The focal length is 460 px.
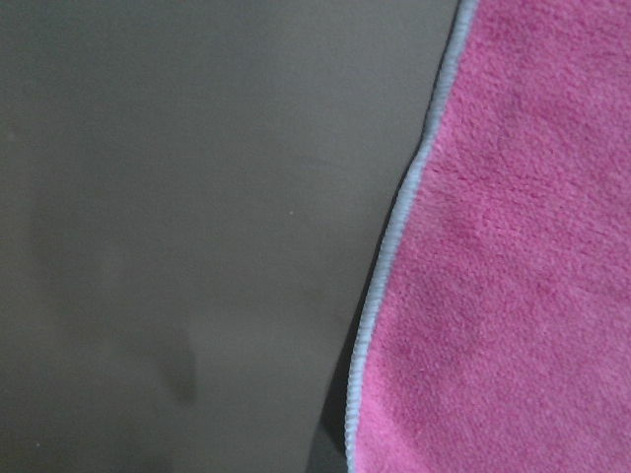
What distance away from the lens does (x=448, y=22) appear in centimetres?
17.3

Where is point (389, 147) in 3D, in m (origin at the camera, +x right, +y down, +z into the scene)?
(0.029, -0.036, 0.177)

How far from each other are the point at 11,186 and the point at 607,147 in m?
0.232

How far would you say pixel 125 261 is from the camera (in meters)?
0.184

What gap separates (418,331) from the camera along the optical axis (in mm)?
178

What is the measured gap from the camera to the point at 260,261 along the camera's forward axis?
0.597 feet

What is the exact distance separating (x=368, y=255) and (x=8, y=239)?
145 millimetres

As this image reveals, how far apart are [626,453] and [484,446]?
0.180 ft

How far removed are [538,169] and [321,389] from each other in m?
0.119

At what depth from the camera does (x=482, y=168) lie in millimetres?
173

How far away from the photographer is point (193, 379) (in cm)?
18.6

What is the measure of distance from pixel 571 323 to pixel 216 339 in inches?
5.44

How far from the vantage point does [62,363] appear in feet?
0.615

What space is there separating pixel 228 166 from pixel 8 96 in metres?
0.092

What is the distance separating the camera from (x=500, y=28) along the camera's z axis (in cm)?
17.0

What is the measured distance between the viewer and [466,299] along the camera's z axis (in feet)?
0.577

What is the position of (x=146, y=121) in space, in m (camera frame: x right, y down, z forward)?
(-0.066, -0.046, 0.180)

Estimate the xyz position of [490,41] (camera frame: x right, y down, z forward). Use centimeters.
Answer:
(6.5, -7.3, 17.0)
